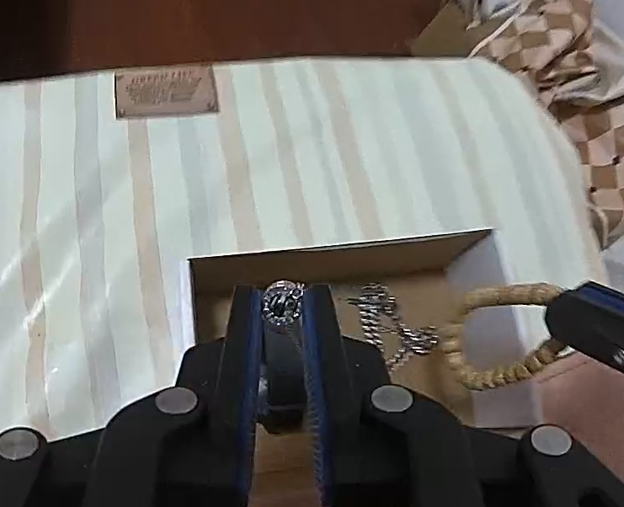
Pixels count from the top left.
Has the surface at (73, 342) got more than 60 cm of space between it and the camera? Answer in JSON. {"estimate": false}
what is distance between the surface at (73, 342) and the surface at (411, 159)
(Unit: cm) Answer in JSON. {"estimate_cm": 26.9}
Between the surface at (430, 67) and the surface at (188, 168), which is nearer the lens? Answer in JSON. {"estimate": "surface at (188, 168)"}
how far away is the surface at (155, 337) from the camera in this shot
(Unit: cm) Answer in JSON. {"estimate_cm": 30.3}
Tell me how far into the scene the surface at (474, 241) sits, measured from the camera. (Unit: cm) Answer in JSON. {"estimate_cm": 30.6}
